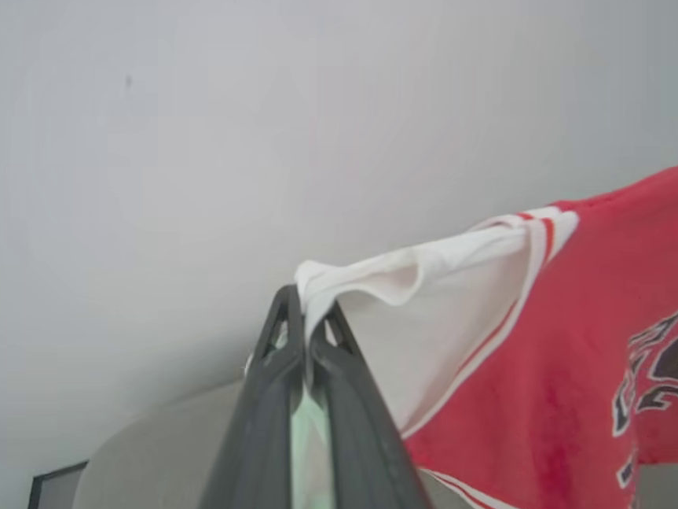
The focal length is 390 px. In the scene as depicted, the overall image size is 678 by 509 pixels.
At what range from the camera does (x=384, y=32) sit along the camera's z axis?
12.93 inches

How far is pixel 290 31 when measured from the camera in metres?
0.306

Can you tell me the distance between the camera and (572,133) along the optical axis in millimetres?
481

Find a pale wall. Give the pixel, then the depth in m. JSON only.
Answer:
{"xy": [81, 123], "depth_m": 0.310}

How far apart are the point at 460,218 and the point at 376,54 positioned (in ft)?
0.900

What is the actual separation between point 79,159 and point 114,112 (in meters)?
0.062

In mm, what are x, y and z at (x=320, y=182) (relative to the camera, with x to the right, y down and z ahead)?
(-21, -81, 431)

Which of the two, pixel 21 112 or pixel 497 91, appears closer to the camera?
pixel 21 112

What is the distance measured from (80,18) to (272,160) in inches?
7.83

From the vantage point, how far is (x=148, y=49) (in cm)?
28.5

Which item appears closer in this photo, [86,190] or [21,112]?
[21,112]

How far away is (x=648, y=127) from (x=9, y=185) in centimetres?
74.4

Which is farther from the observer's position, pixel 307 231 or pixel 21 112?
pixel 307 231

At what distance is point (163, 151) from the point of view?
1.154 ft

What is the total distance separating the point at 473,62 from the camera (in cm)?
37.4

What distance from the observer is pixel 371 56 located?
13.42 inches

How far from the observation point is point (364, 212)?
0.484 meters

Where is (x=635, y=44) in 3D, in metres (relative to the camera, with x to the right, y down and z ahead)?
(0.315, -0.223, 0.407)
